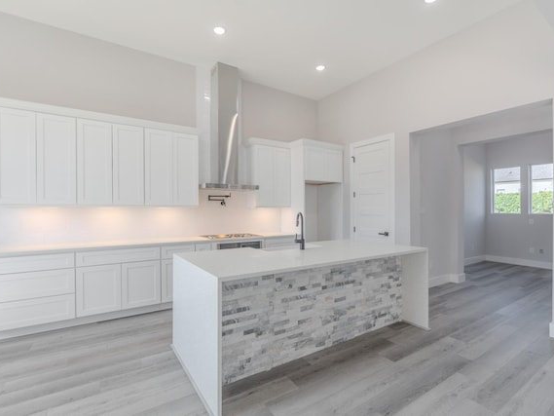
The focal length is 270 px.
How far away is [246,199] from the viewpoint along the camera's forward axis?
469 cm

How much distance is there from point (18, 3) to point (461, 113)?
17.0 feet

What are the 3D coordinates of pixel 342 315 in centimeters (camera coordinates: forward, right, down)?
(258, 61, 100)

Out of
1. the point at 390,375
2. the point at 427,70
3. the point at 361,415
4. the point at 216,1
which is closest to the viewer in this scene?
the point at 361,415

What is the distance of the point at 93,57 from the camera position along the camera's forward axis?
11.5 feet

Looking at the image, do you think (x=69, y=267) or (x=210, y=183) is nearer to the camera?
(x=69, y=267)

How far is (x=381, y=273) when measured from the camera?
9.61ft

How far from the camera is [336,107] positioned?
5.17 metres

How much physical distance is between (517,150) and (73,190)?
834 cm

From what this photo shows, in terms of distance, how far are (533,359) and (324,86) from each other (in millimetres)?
4513

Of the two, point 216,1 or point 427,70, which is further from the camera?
point 427,70

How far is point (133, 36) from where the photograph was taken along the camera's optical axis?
344 centimetres

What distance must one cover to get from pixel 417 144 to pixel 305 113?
227cm

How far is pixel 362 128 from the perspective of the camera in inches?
183

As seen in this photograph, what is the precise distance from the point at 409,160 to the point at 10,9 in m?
5.22

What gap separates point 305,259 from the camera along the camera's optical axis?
83.2 inches

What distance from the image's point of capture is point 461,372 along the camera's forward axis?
2180mm

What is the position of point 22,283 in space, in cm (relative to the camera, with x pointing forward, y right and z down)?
(268, -259, 76)

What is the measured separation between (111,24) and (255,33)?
1.73 meters

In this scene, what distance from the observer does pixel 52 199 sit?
2958mm

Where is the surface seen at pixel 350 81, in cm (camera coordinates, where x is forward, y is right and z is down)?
(475, 126, -218)

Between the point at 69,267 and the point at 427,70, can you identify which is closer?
the point at 69,267

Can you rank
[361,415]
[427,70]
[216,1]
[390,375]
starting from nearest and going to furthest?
[361,415]
[390,375]
[216,1]
[427,70]
